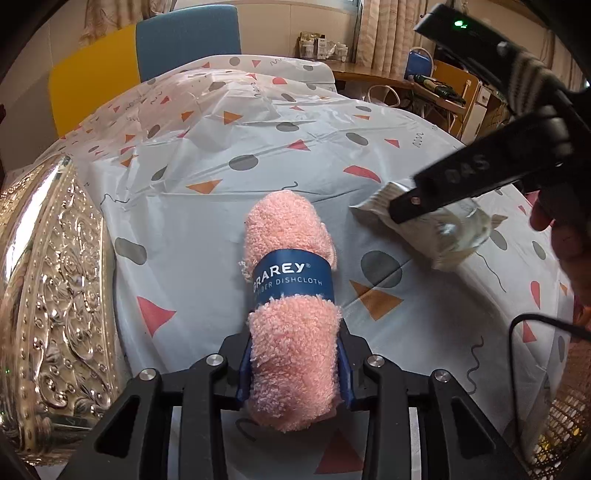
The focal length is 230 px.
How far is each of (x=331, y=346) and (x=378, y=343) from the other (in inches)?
1.96

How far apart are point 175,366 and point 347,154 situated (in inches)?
10.24

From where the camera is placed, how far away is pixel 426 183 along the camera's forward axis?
94 mm

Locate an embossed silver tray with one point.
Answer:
(52, 295)

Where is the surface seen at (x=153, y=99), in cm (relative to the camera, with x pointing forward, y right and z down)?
(32.9, -30.2, -34.2)

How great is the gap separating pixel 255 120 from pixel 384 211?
0.23 meters

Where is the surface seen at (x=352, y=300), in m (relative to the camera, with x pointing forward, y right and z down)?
(0.135, 0.036, 0.026)

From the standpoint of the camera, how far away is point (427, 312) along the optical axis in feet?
0.42

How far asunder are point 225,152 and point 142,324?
0.668ft

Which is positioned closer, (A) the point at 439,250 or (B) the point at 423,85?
(A) the point at 439,250

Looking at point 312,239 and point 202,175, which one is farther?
point 202,175

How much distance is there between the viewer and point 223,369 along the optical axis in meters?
0.07

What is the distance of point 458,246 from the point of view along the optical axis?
0.12 m

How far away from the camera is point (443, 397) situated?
0.166 ft

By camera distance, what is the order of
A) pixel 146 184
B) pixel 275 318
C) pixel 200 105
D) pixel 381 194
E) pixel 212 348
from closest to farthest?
1. pixel 275 318
2. pixel 212 348
3. pixel 381 194
4. pixel 146 184
5. pixel 200 105

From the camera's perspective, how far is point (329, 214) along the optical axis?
0.18 m

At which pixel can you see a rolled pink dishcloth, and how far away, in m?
[290, 295], 0.094 m

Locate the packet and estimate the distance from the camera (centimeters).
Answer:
[454,236], 12.6 centimeters

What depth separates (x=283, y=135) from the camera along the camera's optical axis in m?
0.26

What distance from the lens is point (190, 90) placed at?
0.30 metres
